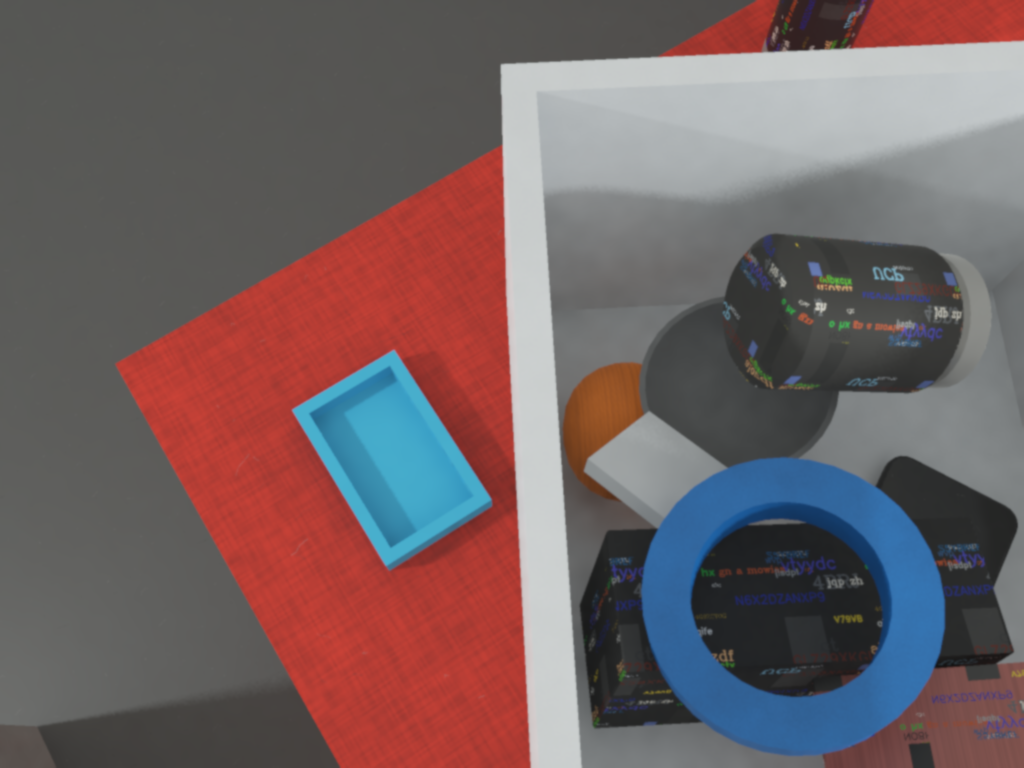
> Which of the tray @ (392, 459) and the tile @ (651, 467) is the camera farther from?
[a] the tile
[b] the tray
b
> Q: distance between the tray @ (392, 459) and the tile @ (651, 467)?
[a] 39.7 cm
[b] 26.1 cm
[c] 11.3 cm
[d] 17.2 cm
d
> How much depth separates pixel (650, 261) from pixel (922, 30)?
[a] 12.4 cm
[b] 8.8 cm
a
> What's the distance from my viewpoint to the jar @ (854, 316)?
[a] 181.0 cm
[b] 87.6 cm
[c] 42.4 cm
c
